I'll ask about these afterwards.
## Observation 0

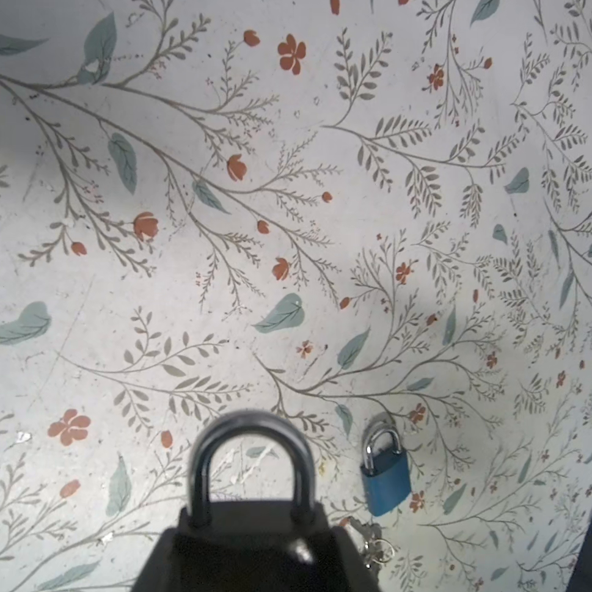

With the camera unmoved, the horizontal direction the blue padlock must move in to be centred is left.
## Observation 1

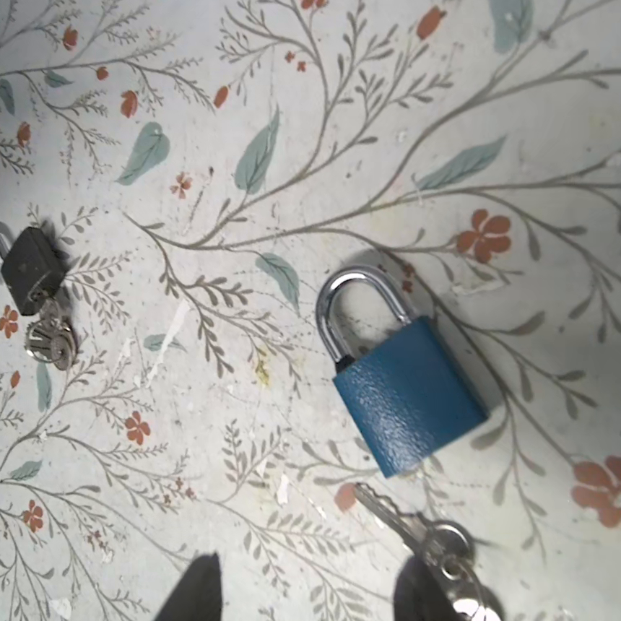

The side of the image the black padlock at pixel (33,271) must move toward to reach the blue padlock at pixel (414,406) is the right.
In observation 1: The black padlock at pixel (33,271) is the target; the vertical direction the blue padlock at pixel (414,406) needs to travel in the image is up.
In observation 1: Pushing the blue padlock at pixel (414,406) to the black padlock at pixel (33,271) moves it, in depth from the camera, farther
